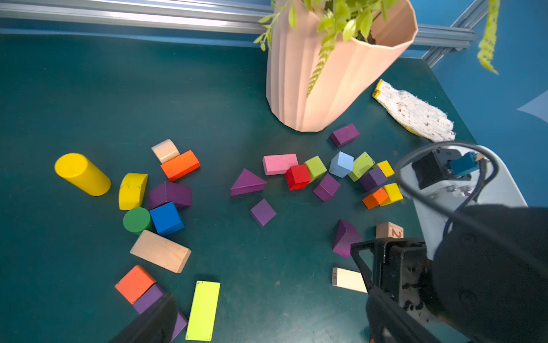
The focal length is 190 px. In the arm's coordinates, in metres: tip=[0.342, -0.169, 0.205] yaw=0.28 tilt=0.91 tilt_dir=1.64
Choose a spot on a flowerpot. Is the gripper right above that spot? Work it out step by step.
Flowerpot: at (358, 61)
Where the gripper would land: (235, 283)
Gap right in the picture: about 0.114 m
Gap up in the picture: about 0.226 m
Picture right, in the arm's axes = (cos(yaw), sin(yaw)) = (cos(0.28), sin(0.28)) = (0.961, 0.276)
Picture up, in the arm's axes = (-sin(yaw), cos(yaw)) = (-0.276, 0.961)
Move = gap right * picture right + gap up * picture up = 0.114 * (0.961, 0.276) + 0.226 * (-0.276, 0.961) = (0.047, 0.249) m
Goal = tip + move = (0.342, -0.169) + (0.047, 0.249) = (0.389, 0.080) m
Distance to move = sqrt(0.047^2 + 0.249^2) = 0.253 m
Lined up (within 0.02 m)? 0.253 >= 0.02, so no
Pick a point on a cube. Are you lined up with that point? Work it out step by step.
Cube: at (166, 218)
Where the gripper would land: (235, 283)
Gap right in the picture: about -0.095 m
Gap up in the picture: about 0.073 m
Picture right, in the arm's axes = (cos(yaw), sin(yaw)) = (cos(0.28), sin(0.28)) = (0.961, 0.276)
Picture up, in the arm's axes = (-sin(yaw), cos(yaw)) = (-0.276, 0.961)
Move = gap right * picture right + gap up * picture up = -0.095 * (0.961, 0.276) + 0.073 * (-0.276, 0.961) = (-0.111, 0.044) m
Goal = tip + move = (0.342, -0.169) + (-0.111, 0.044) = (0.231, -0.125) m
Distance to move = sqrt((-0.111)^2 + 0.044^2) = 0.119 m
Lined up (within 0.02 m)? 0.119 >= 0.02, so no
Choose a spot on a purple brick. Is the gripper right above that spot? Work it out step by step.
Purple brick: at (326, 189)
Where the gripper would land: (235, 283)
Gap right in the picture: about 0.137 m
Gap up in the picture: about 0.129 m
Picture right, in the arm's axes = (cos(yaw), sin(yaw)) = (cos(0.28), sin(0.28)) = (0.961, 0.276)
Picture up, in the arm's axes = (-sin(yaw), cos(yaw)) = (-0.276, 0.961)
Move = gap right * picture right + gap up * picture up = 0.137 * (0.961, 0.276) + 0.129 * (-0.276, 0.961) = (0.096, 0.162) m
Goal = tip + move = (0.342, -0.169) + (0.096, 0.162) = (0.438, -0.007) m
Distance to move = sqrt(0.096^2 + 0.162^2) = 0.188 m
Lined up (within 0.02 m)? 0.188 >= 0.02, so no
